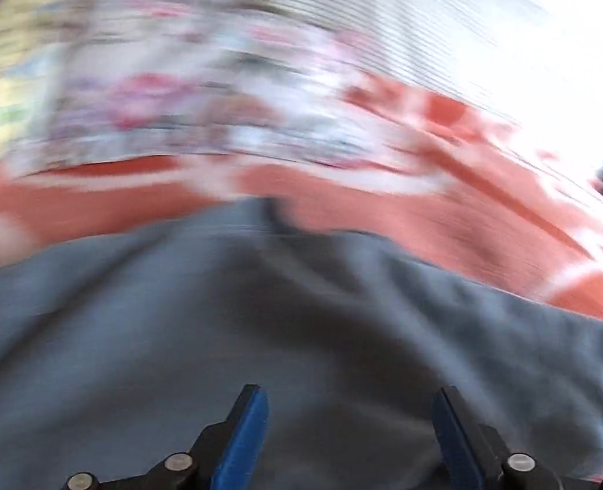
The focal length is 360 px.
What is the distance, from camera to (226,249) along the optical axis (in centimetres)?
22.6

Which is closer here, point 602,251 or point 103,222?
point 103,222

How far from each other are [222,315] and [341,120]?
1.259 ft

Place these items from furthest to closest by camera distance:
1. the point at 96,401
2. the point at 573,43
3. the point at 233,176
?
the point at 573,43 > the point at 233,176 > the point at 96,401

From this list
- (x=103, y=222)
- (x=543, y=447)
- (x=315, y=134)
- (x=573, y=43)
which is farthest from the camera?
(x=573, y=43)

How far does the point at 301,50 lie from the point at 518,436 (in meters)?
0.493

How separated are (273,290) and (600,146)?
3.354 ft

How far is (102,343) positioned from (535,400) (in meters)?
0.304

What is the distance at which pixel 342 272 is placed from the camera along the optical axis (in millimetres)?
234

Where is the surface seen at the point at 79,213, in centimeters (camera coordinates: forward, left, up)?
(27.6, 19.9, 3.5)

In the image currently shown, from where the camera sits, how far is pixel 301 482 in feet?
0.500

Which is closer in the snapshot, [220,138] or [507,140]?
[220,138]

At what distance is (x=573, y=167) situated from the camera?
0.715 meters

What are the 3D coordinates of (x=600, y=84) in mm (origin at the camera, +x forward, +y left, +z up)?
(624, -748, 469)

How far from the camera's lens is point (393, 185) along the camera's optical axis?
416mm

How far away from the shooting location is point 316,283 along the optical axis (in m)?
0.222

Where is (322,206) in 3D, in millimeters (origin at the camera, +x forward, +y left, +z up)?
(344, -19, 37)

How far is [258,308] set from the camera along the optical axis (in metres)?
0.198

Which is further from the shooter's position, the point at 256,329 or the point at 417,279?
the point at 417,279

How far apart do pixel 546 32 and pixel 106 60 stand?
2.670ft

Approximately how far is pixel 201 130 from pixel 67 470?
34.4cm

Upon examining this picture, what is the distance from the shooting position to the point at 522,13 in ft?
1.706

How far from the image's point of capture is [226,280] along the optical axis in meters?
0.208
